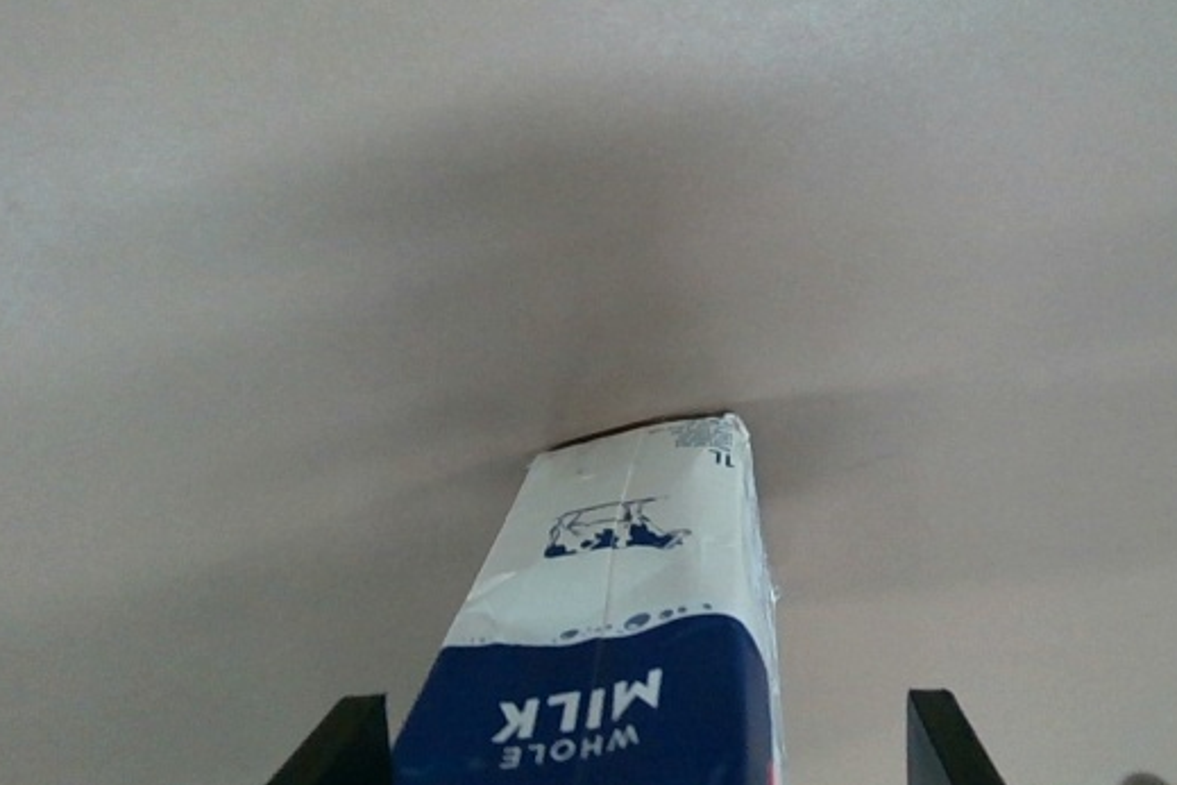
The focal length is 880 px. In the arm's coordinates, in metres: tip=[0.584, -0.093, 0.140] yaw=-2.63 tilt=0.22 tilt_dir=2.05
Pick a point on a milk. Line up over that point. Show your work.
Milk: pixel (599, 745)
Where the gripper would land: (669, 467)
Error right in the image ≈ -0.006 m
Error up in the image ≈ 0.012 m, ignoring height (the point only appears below the landing spot because of the viewpoint)
Image right, in the arm's axes = (cos(yaw), sin(yaw)) = (cos(-2.63), sin(-2.63)) = (-0.872, -0.490)
Image up, in the arm's axes = (-sin(yaw), cos(yaw)) = (0.490, -0.872)
Move = error right · image right + error up · image up = -0.006 · (-0.872, -0.490) + 0.012 · (0.490, -0.872) = (0.011, -0.008) m
Target = tip + move = (0.584, -0.093) + (0.011, -0.008) = (0.595, -0.101) m
Distance to move = √(0.011² + (-0.008)²) = 0.014 m
Lined up before the move (within 0.02 m)? 0.014 < 0.02, so yes
